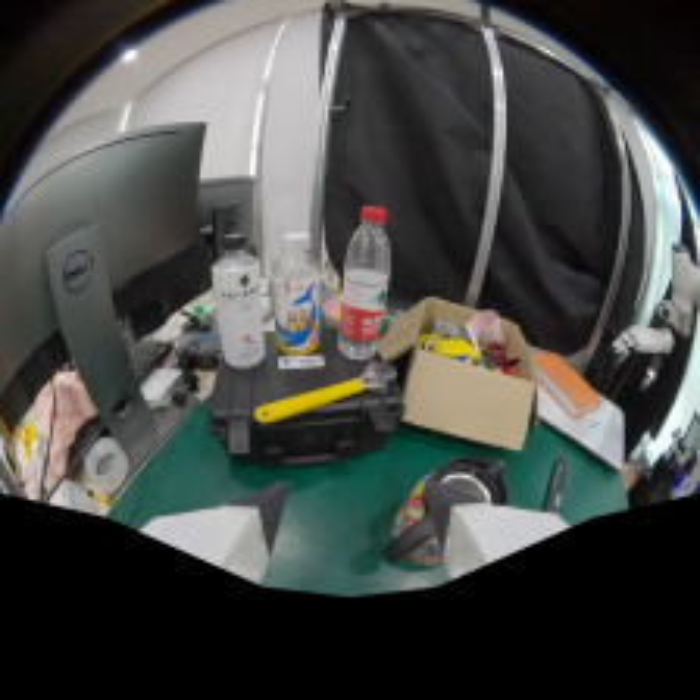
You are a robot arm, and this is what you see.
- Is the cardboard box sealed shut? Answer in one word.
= No
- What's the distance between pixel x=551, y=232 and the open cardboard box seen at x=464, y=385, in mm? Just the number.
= 619
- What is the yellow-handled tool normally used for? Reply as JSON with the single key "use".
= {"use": "gripping and turning nuts and bolts"}
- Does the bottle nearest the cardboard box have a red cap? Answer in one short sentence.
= Yes, its cap is red.
